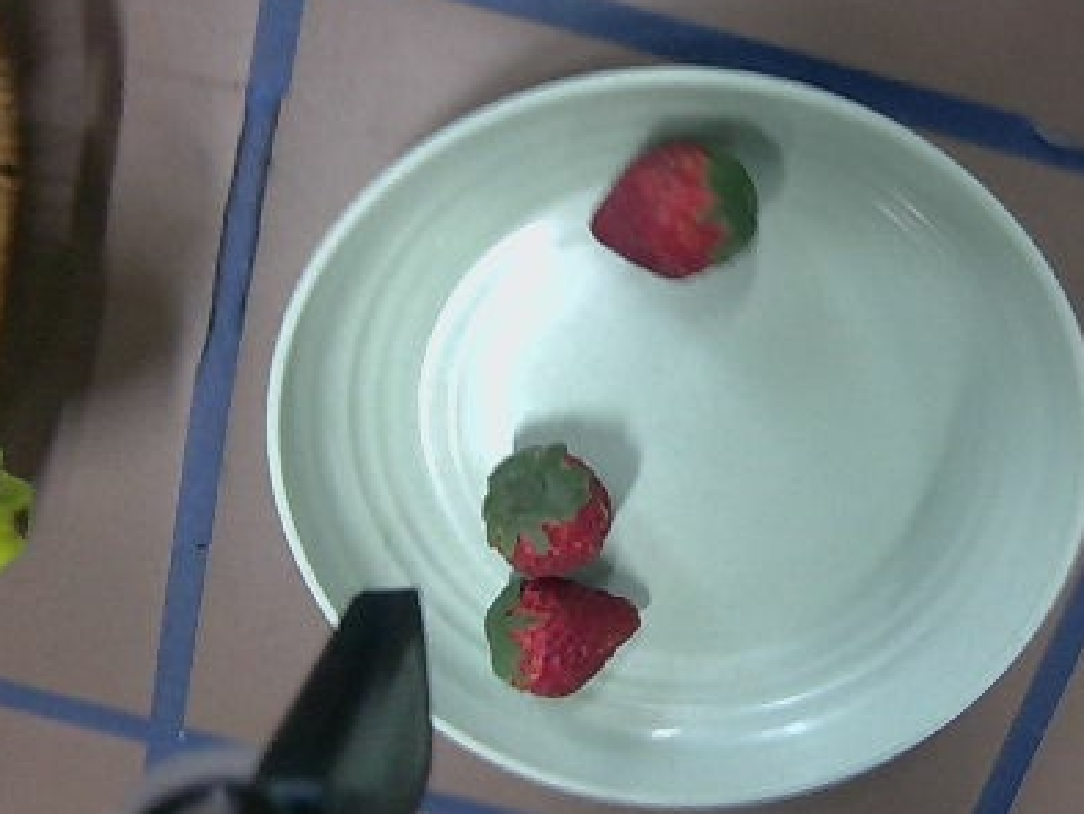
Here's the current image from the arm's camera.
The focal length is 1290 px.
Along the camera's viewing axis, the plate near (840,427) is 32.0 cm out.
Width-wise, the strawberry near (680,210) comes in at 3.1 cm.
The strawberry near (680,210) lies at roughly 27.9 cm from the camera.
